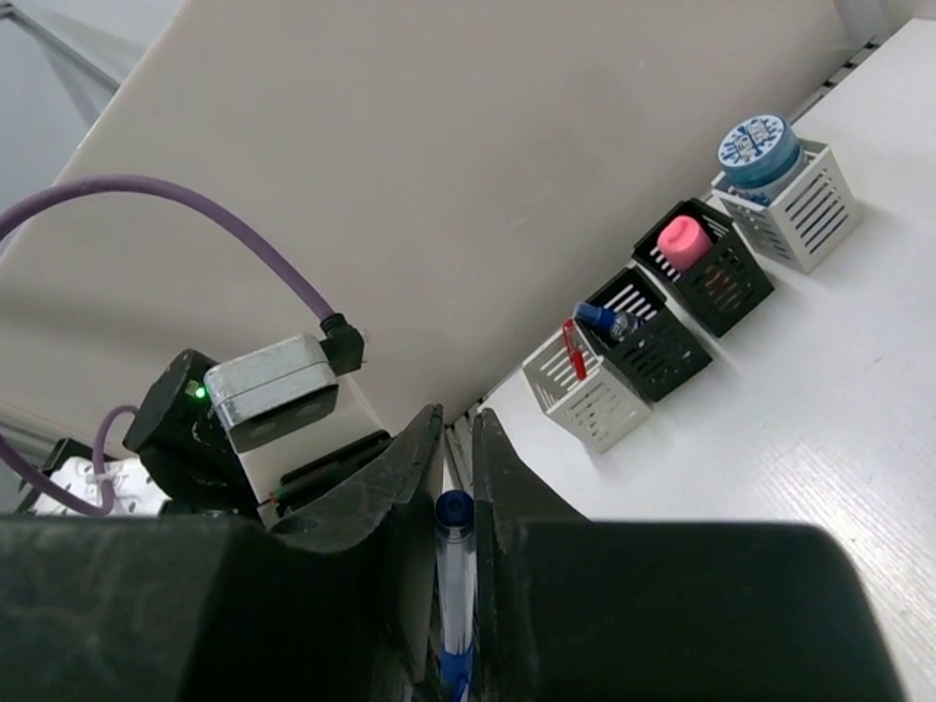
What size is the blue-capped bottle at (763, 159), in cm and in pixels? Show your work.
Actual size ≈ 7.3 cm
Endpoints: (733, 129), (788, 183)
Size in pixels = √((788 − 733)² + (183 − 129)²) = 77 px
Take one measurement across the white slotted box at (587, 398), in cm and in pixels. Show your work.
Actual size ≈ 12.8 cm
Endpoints: (541, 347), (621, 436)
Size in pixels = √((621 − 541)² + (436 − 347)²) = 120 px
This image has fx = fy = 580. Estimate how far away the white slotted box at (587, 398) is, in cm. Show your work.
Depth = focal length × actual size ÷ size in pixels = 580 × 12.8 ÷ 120 = 61.9 cm
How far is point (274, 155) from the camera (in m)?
0.60
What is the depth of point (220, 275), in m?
0.66
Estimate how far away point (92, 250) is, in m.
0.61
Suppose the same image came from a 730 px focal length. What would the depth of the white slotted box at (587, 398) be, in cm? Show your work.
Depth = focal length × actual size ÷ size in pixels = 730 × 12.8 ÷ 120 = 77.9 cm
